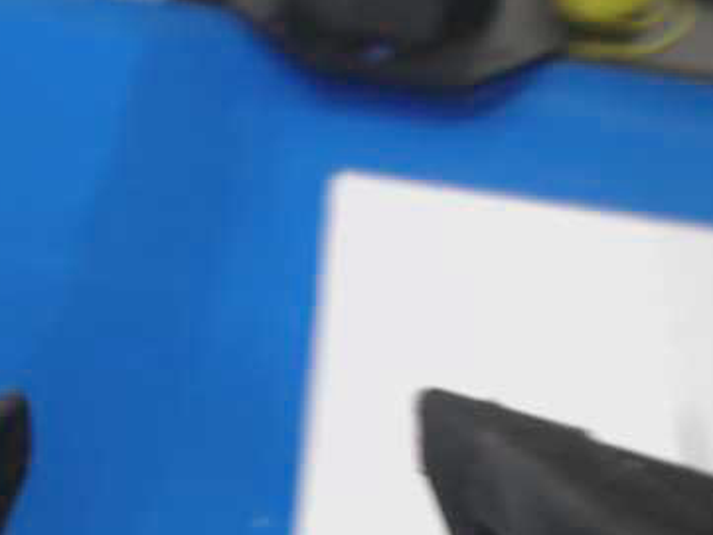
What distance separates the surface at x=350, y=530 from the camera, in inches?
The depth is 17.1 in.
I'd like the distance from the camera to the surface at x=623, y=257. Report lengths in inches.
Around 22.2 in.
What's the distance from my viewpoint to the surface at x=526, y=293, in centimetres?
It's about 53.9 cm away.
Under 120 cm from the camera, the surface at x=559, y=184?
Yes.
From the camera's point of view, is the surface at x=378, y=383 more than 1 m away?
No.
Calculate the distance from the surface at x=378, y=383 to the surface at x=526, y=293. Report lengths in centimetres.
I'd say 8.6 cm.
